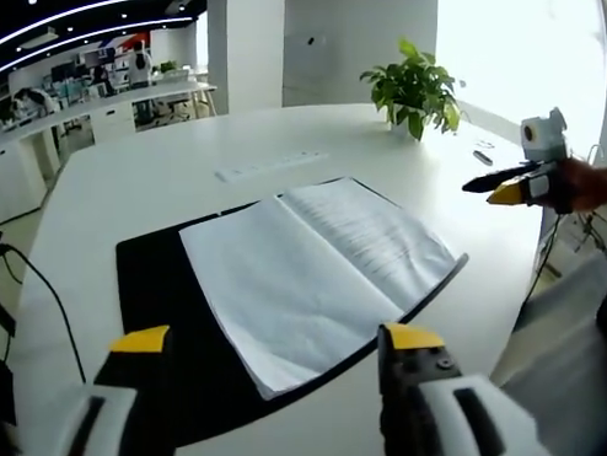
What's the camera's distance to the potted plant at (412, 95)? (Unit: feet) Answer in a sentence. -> The potted plant at (412, 95) has a depth from the camera of 2.5 feet.
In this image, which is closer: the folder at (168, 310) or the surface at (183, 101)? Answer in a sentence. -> Measured from the camera, the closer of the folder at (168, 310) and the surface at (183, 101) is the folder at (168, 310).
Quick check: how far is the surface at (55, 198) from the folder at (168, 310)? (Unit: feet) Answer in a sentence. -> In the real scene, the surface at (55, 198) and the folder at (168, 310) are separated by 1.7 feet, point to point.
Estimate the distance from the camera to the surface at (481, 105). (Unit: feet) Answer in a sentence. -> In this image, the depth of the surface at (481, 105) is roughly 5.8 feet.
